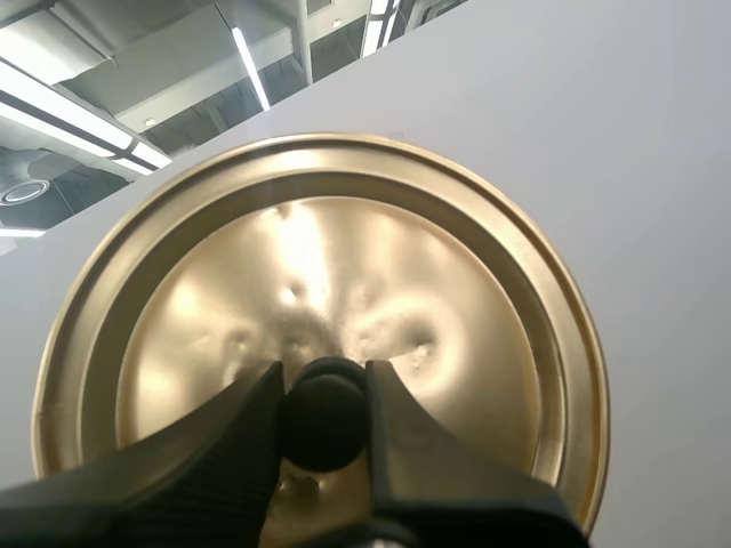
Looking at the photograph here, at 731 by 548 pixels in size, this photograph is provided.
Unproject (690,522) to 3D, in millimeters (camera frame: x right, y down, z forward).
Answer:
(288, 230, 399)

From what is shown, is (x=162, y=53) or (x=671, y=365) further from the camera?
(x=162, y=53)

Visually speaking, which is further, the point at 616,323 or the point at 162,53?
the point at 162,53

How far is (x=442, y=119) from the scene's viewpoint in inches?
16.55

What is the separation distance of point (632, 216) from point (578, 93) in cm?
13.0

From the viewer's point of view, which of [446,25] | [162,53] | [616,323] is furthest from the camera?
[162,53]

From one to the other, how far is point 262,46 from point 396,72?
1.50 metres

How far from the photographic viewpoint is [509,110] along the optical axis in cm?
42.3

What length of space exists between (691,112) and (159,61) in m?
1.65

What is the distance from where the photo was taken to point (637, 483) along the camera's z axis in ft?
1.29

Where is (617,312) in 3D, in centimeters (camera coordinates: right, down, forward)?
(21.7, 4.0, 39.0)

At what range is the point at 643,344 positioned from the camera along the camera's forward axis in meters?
0.39

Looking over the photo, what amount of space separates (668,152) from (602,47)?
123 millimetres

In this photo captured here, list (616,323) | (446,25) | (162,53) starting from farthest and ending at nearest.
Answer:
(162,53) → (446,25) → (616,323)

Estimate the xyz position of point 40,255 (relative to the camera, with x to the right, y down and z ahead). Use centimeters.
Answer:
(-28.3, -1.0, 37.8)

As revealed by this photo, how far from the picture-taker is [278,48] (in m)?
1.75

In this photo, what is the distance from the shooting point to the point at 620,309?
15.36 inches

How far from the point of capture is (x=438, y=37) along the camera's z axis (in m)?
0.44

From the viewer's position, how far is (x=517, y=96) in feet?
1.40

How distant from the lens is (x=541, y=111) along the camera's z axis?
1.389 ft

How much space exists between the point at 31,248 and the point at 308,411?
388 mm

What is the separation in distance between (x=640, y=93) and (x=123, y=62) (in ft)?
5.32
